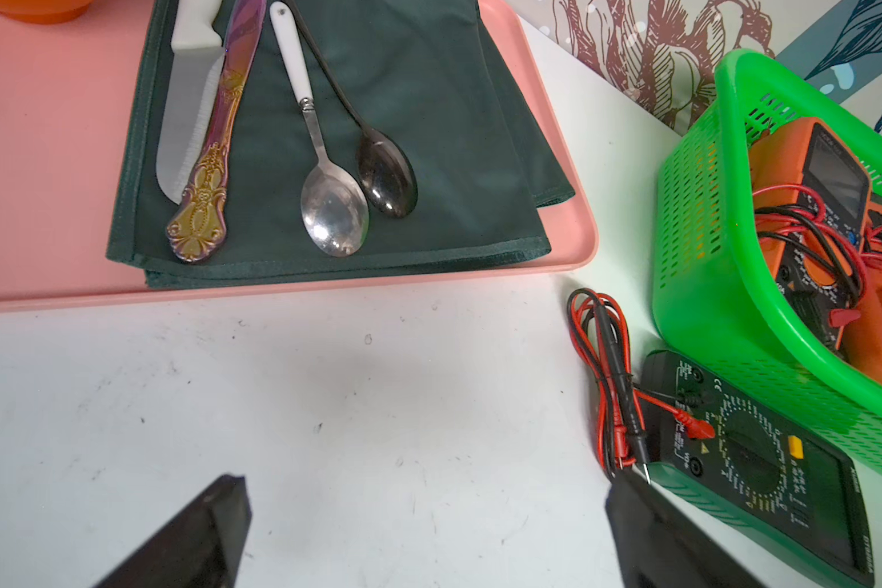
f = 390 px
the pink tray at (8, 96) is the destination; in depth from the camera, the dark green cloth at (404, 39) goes closer
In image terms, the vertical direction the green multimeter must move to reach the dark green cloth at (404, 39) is up.
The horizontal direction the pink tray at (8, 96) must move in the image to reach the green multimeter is right.
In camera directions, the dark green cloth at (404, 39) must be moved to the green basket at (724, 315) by 19.6 cm to the right, 19.2 cm down and 6.5 cm back.
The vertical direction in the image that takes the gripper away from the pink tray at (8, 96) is down.
